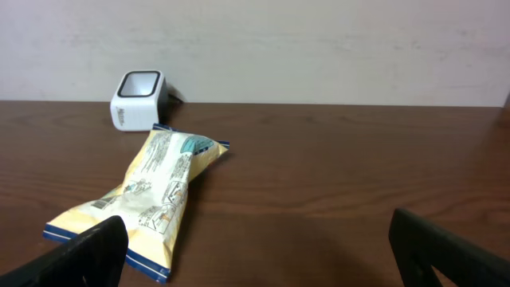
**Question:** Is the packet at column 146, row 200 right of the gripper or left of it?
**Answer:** left

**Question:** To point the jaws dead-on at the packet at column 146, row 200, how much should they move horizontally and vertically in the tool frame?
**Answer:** 11.8 centimeters to the left / 10.4 centimeters down

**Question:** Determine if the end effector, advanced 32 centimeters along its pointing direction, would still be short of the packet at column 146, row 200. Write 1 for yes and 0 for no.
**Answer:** 0

